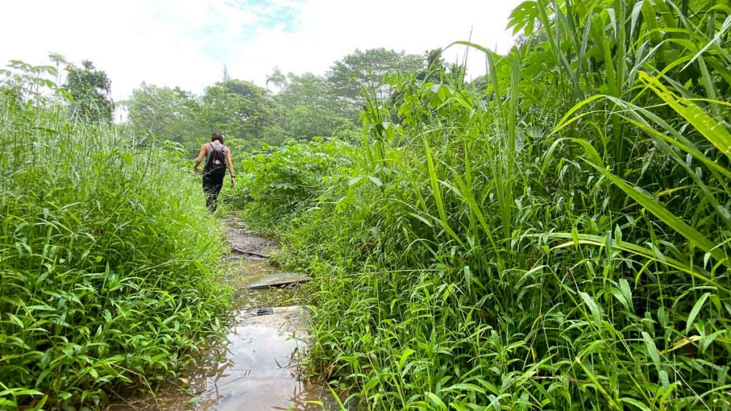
Of pixel (606, 248) and pixel (48, 114), the camera is closer to pixel (606, 248).
Checking pixel (522, 164) against the wooden plank @ (275, 280), the farther from the camera turns out to be the wooden plank @ (275, 280).
The range from the camera to pixel (76, 176) is 10 feet.
The actual distance between the wooden plank @ (275, 280) and pixel (522, 164) is close to 10 feet.
From pixel (48, 114) to pixel (606, 248) it is 16 feet.
